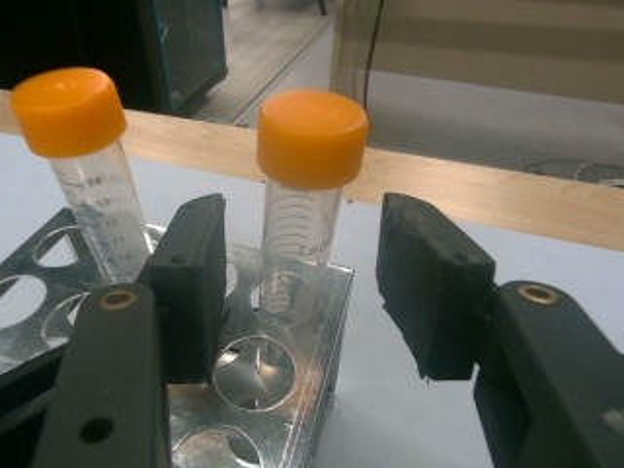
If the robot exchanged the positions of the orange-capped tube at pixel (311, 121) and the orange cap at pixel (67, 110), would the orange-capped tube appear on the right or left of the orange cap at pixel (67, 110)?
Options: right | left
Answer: left
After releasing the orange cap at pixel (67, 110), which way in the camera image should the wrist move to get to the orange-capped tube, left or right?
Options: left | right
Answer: right
